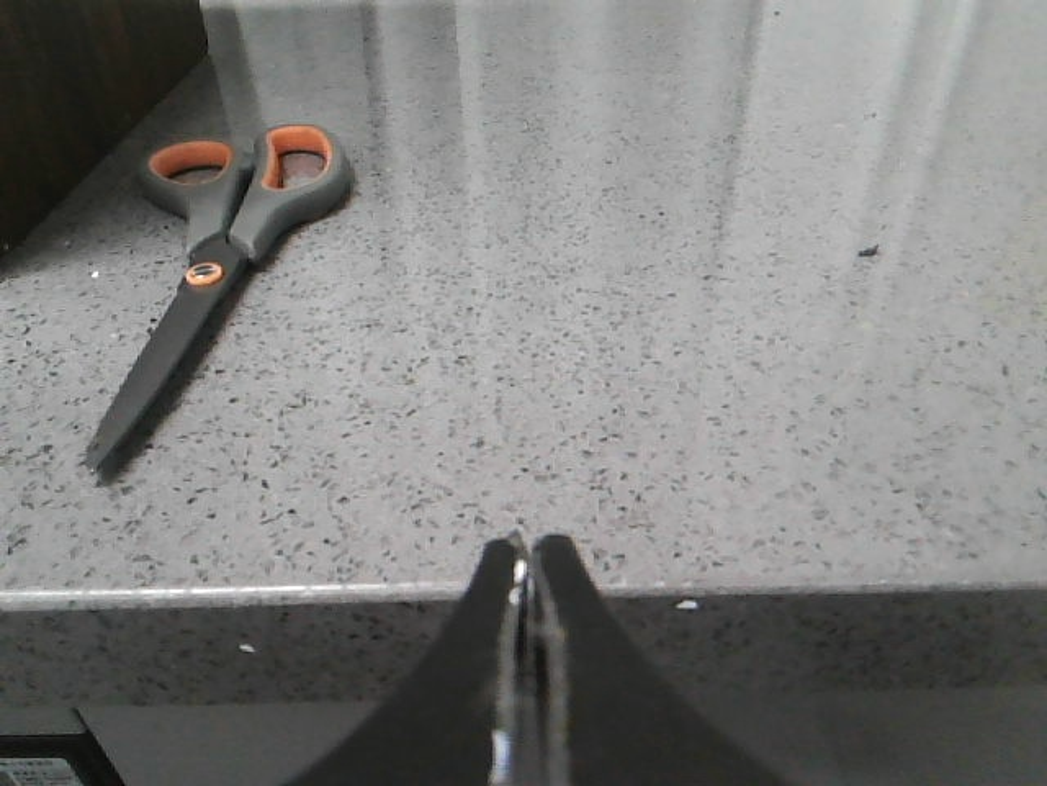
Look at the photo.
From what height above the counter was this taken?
0.135 metres
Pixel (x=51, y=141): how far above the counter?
0.021 metres
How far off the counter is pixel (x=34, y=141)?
0.025 metres
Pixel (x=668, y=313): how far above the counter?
0.000 metres
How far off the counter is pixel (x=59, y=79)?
0.037 metres
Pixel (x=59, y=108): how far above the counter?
0.028 metres
